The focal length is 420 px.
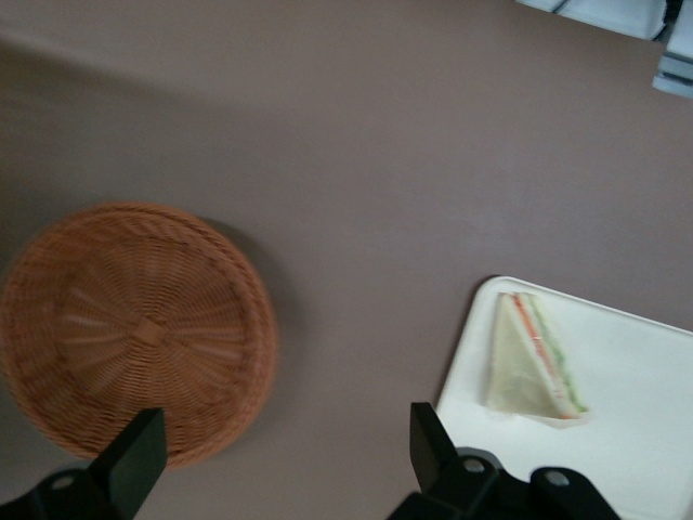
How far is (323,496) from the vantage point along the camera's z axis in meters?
0.53

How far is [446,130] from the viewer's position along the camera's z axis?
484 millimetres

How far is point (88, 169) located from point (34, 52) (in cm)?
13.3

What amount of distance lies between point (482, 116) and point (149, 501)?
616mm

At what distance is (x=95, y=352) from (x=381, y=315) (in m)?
0.34

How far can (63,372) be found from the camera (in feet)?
1.57

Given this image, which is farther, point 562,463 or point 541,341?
point 562,463

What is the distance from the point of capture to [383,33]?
1.540ft

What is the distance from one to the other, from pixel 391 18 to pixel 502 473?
19.28 inches

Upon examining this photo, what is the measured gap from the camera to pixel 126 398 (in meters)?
0.49

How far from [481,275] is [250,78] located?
13.80 inches

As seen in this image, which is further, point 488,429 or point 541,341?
point 488,429

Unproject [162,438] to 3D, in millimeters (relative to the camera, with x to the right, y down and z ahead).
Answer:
(-63, 58, 141)

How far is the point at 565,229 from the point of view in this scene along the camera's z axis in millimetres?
503

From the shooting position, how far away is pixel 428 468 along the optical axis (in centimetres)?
12.3

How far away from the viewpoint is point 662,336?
1.719ft

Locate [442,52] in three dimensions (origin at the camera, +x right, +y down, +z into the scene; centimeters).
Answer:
(10.5, -24.2, 47.4)

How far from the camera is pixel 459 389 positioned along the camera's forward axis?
51.7cm

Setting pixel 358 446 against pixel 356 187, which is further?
pixel 358 446

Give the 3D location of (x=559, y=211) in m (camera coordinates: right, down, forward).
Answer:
(0.251, -0.065, 0.501)

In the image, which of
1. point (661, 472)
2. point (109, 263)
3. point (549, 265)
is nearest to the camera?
point (109, 263)

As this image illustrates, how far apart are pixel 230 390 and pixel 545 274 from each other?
1.314 ft

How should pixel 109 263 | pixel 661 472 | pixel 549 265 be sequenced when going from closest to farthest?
pixel 109 263
pixel 549 265
pixel 661 472
